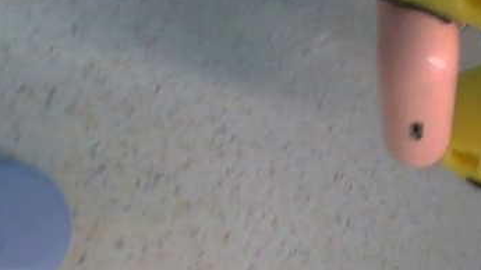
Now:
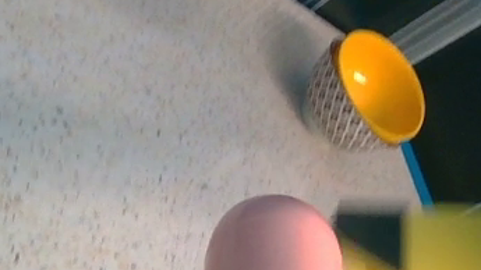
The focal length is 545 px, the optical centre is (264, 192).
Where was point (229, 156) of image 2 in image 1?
[327, 26]
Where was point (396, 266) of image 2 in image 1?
moved
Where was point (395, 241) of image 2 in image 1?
moved
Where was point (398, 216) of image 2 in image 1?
moved
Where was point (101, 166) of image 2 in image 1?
[219, 20]
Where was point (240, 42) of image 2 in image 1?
out of view
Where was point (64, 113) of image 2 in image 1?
out of view
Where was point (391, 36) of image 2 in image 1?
out of view
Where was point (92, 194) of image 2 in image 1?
[213, 43]
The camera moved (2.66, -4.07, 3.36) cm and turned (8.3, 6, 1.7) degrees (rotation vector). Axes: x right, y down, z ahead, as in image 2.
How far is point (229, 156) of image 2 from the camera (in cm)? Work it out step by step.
Same point in image 1: (327, 26)
Lens distortion: small
Without the rotation = (327, 26) rotated by (-8.3, -6, -1.7) degrees = (265, 109)
Shift in y = 109 - 156 = -47 px
Pixels from centre = 109 - 192 = -83 px
Depth = (focal length × move down - pixels from centre × move ahead) / shift = (545 × (-4.07) - (-83) × 3.36) / (-47) = (-2218.15 - (-278.88)) / (-47) = -1939.27 / (-47) = 41.3 cm
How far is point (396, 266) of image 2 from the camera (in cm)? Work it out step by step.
Same point in image 1: it moved, so can't triangulate
Depth by eye ≈ 13.3 cm
